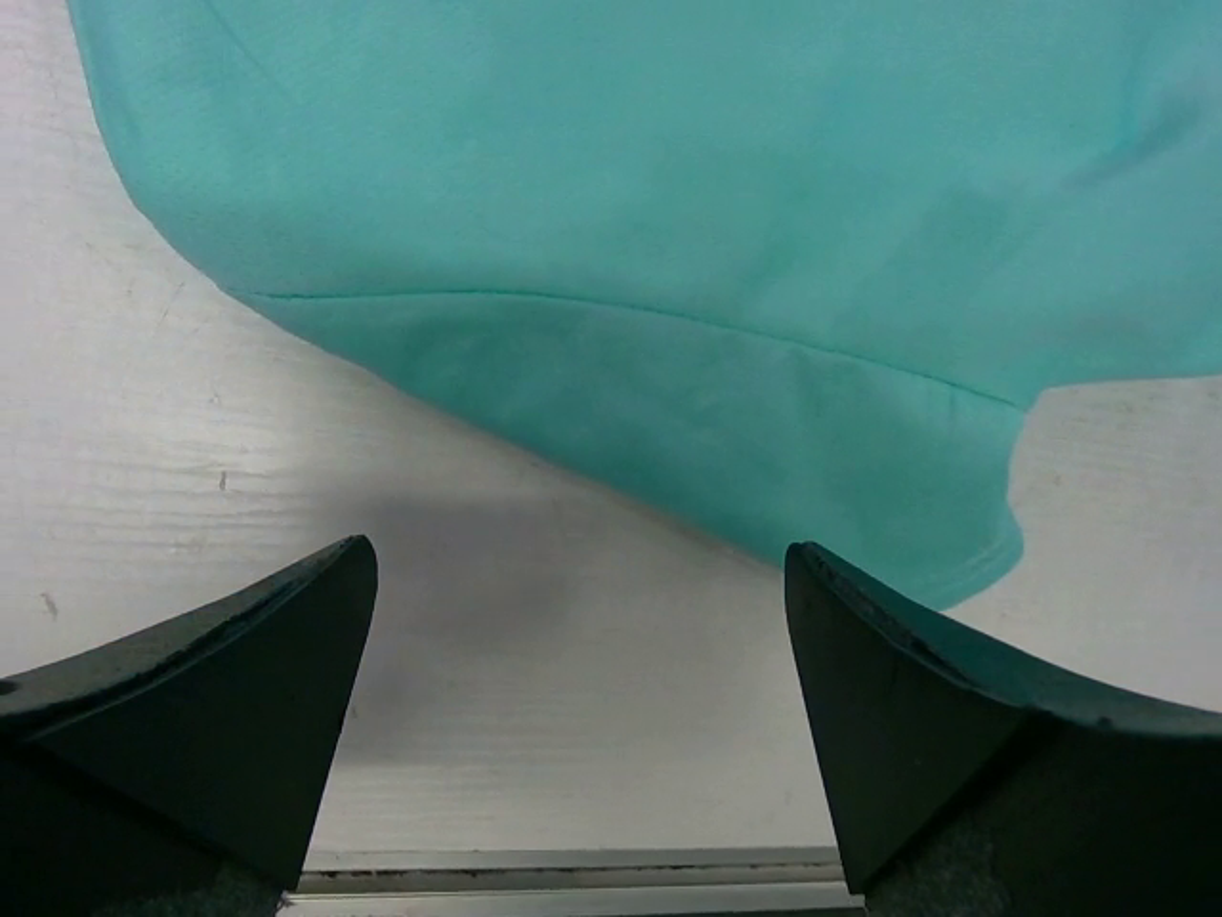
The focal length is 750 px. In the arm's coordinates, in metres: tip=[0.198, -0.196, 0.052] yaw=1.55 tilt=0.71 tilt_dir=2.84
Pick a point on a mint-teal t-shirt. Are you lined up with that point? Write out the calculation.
Mint-teal t-shirt: pixel (726, 249)
Spot straight below the gripper: (554, 506)
Error right in the picture ≈ 0.040 m
Error up in the picture ≈ 0.061 m
Picture right, in the arm's axes = (cos(yaw), sin(yaw)) = (cos(1.55), sin(1.55)) = (0.021, 1.000)
Picture up, in the arm's axes = (-sin(yaw), cos(yaw)) = (-1.000, 0.021)
Move = error right · picture right + error up · picture up = 0.040 · (0.021, 1.000) + 0.061 · (-1.000, 0.021) = (-0.060, 0.041) m
New position = tip + move = (0.198, -0.196) + (-0.060, 0.041) = (0.138, -0.155) m
Distance to move = √((-0.060)² + 0.041²) = 0.073 m
Lined up (within 0.02 m)? 0.073 ≥ 0.02, so no
